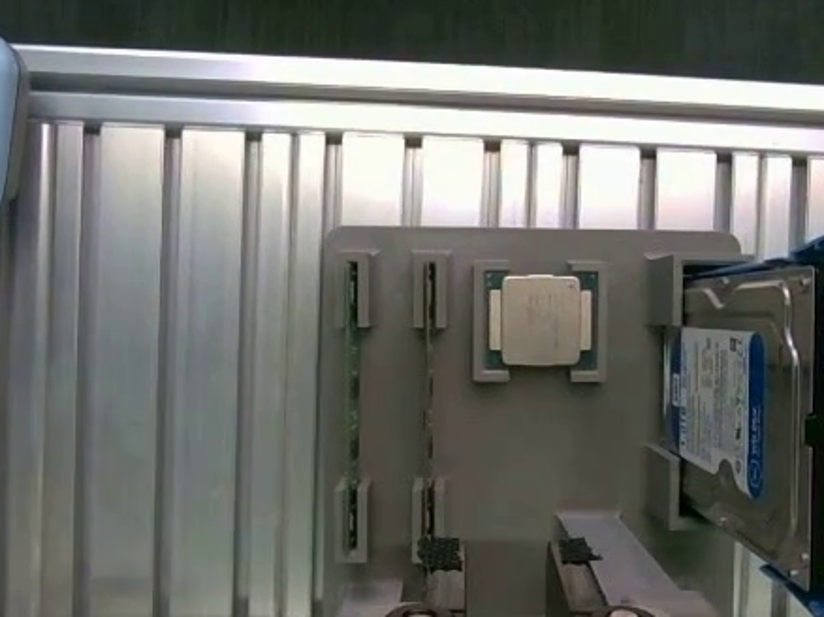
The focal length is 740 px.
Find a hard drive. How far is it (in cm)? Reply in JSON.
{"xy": [781, 348], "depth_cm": 24.3}
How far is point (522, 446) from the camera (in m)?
0.369
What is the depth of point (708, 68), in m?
1.249
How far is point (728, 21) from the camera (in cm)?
125.1
